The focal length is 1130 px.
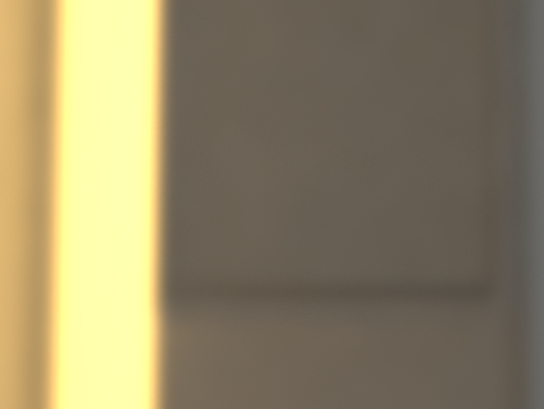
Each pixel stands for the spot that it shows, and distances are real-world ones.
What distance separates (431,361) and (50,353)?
0.08 metres

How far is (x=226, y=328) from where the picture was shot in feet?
0.83

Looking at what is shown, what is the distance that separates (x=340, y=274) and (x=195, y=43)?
2.3 inches

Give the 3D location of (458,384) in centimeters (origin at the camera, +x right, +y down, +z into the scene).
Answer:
(4, 4, 25)

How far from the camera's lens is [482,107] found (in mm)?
241

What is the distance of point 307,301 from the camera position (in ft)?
0.82

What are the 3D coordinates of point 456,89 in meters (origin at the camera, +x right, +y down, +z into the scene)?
(0.04, -0.02, 0.24)

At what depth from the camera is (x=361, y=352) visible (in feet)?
0.82

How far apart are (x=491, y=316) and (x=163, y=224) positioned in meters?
0.07

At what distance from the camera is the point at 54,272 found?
0.84 feet

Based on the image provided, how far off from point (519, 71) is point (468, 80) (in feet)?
0.04

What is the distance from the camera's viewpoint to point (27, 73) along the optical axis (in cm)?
25

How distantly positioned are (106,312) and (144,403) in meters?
0.02

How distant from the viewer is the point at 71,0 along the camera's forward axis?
0.25 metres

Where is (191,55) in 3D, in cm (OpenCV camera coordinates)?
(-2, -3, 25)

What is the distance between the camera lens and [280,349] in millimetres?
251

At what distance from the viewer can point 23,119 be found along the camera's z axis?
25 cm
